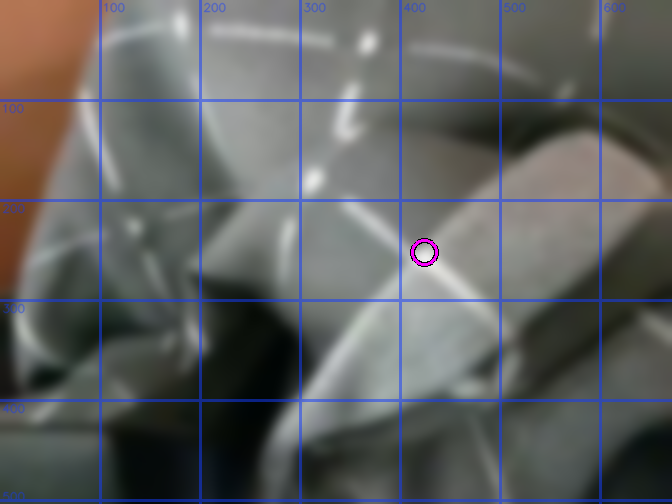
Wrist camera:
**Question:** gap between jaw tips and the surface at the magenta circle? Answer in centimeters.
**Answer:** 5.2 cm

